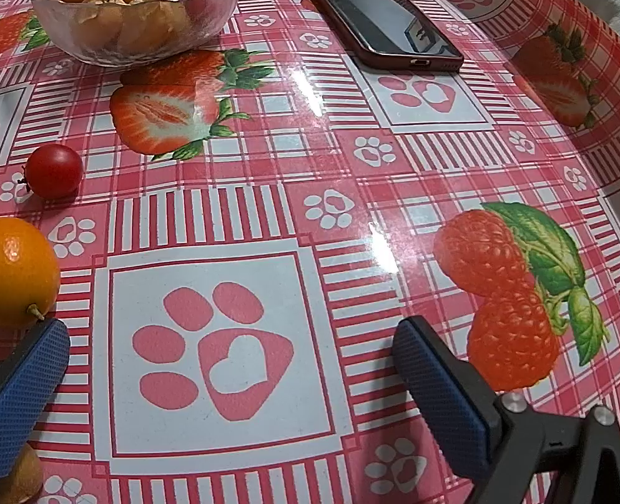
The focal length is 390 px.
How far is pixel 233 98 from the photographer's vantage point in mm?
165

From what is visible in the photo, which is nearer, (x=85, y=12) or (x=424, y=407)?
(x=424, y=407)

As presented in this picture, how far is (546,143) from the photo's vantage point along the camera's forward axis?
191 mm

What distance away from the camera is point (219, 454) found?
94 millimetres

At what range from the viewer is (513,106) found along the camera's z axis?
204 millimetres

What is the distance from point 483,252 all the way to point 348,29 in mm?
150

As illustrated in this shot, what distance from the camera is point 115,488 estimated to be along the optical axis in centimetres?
8.2

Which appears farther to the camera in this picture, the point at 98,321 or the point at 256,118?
the point at 256,118

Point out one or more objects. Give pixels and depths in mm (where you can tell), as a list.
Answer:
- glass bowl (140, 39)
- phone (377, 14): 218 mm

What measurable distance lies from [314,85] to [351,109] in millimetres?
24

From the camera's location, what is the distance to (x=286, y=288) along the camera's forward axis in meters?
0.123

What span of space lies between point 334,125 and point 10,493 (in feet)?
0.598

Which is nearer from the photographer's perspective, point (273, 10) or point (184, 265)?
point (184, 265)

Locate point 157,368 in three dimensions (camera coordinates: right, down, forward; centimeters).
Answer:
(-4.3, 3.5, 10.2)

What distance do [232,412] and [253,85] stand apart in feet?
0.476

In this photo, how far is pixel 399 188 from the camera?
0.153 m

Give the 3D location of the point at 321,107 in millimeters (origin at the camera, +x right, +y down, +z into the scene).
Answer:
(7, -67, 171)

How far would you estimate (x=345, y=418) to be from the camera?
10.6cm
